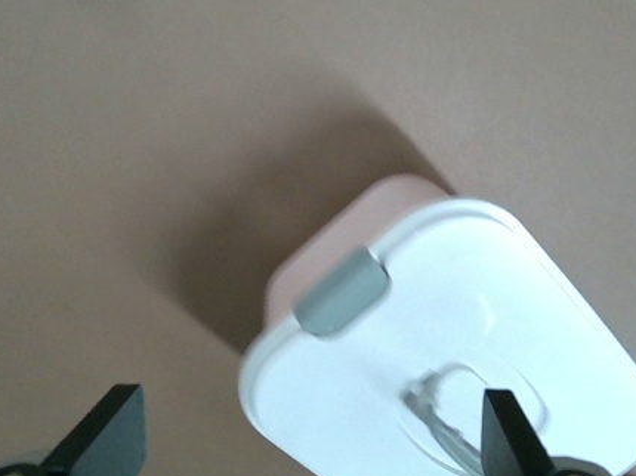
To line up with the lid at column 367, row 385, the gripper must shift right.
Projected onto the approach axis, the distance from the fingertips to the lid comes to 24 cm.
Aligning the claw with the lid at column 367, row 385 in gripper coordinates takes 2 cm right and 9 cm down.
